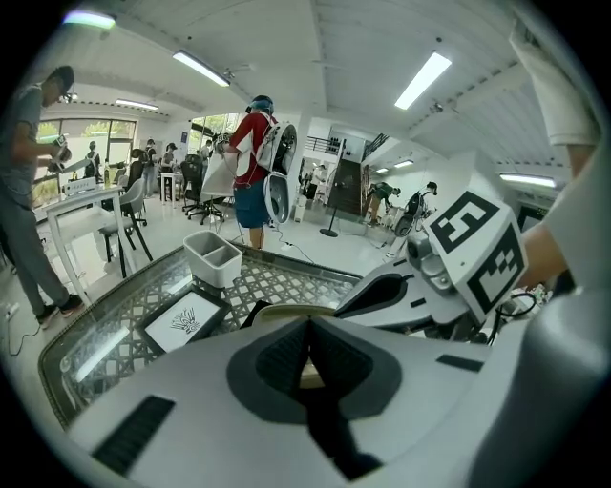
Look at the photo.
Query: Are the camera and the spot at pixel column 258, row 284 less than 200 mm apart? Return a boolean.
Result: False
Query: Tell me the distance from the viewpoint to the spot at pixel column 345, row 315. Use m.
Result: 0.150 m.
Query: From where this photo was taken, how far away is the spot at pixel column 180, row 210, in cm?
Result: 249.5 cm.
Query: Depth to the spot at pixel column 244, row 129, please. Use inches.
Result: 34.5 in.
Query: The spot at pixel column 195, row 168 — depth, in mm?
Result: 2021 mm.
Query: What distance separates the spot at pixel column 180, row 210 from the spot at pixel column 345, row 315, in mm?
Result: 3666 mm.
